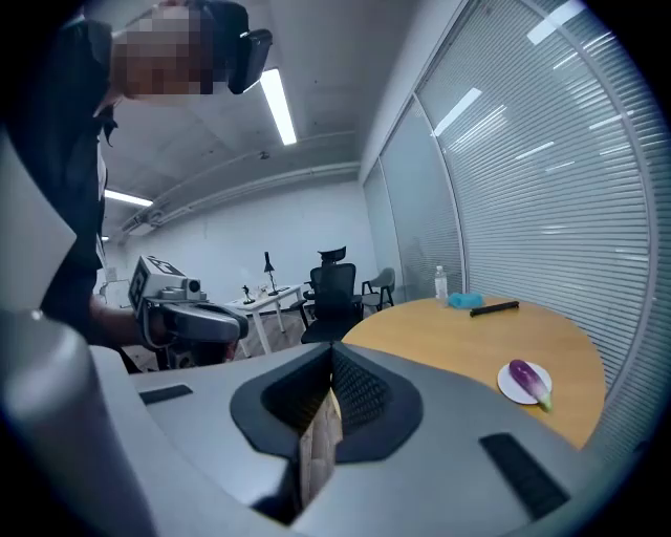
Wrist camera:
Of the spot at pixel (x=389, y=295) and the spot at pixel (x=406, y=169), which one is farther from the camera?

spot at pixel (x=389, y=295)

What distance is there between the spot at pixel (x=473, y=313) and the spot at pixel (x=413, y=173) in m? A rough figure will do. Digits only.

1.3

Compared with the spot at pixel (x=392, y=143), is the spot at pixel (x=373, y=228) closer to the camera? Answer yes or no.

no

Find the depth of the spot at pixel (x=473, y=313). (Unit: m) A rough figure will do. Digits only.

0.6

How far are the spot at pixel (x=406, y=169) and the spot at pixel (x=392, y=143) from each other in m? A rough figure will do. Digits only.

0.4

From the camera, how far is the spot at pixel (x=396, y=306) in m? A rough figure will do. Digits only.

1.0

From the spot at pixel (x=396, y=306), how far is the spot at pixel (x=373, y=228) in m? A rough figure will do. Digits only.

2.2

Depth reading at the spot at pixel (x=413, y=173) in m? A rough figure will do. Digits only.

1.3

